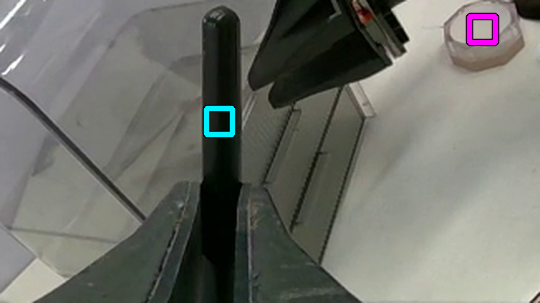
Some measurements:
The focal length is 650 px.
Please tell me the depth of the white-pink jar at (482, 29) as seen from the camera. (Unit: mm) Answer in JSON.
{"result_mm": 571}
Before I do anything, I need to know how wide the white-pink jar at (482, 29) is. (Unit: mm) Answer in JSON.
{"result_mm": 65}
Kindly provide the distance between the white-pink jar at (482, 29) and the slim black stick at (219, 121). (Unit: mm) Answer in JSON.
{"result_mm": 489}
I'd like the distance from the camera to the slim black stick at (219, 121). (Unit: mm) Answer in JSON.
{"result_mm": 139}
